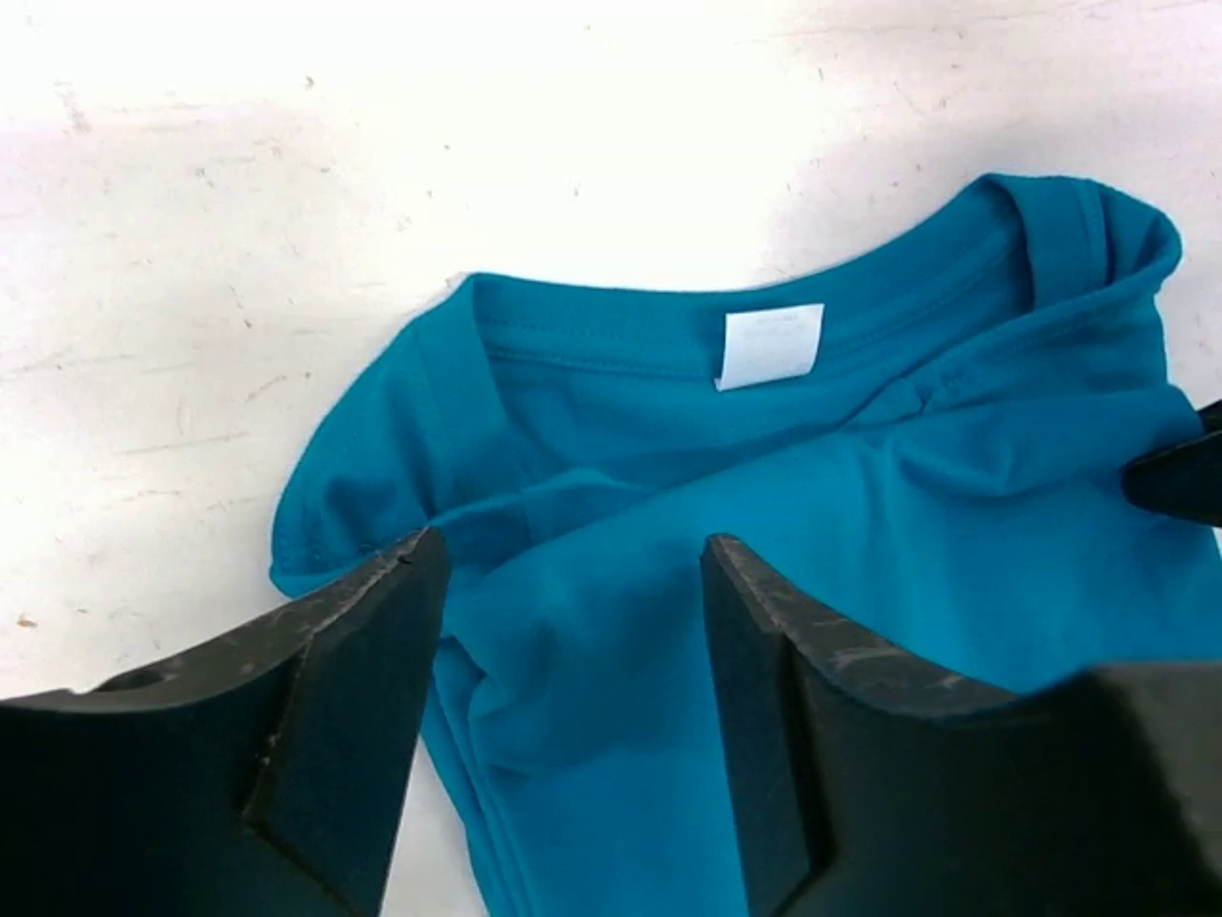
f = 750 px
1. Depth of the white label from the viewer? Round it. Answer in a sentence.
The camera sees the white label at a depth of 19 cm.
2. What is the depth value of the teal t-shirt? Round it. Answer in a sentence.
Judging by eye, the teal t-shirt is 19 cm from the camera.
